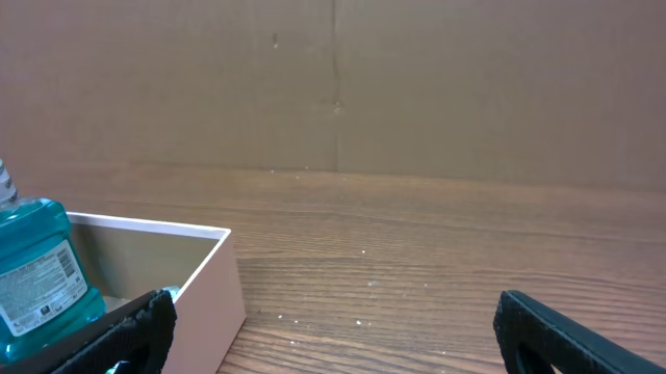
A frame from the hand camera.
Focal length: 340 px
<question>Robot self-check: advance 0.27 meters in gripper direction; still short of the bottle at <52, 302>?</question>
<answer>no</answer>
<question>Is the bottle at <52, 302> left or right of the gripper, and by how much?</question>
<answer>left: 23.0 centimeters</answer>
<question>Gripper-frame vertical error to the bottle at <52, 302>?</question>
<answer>down: 13.1 centimeters</answer>
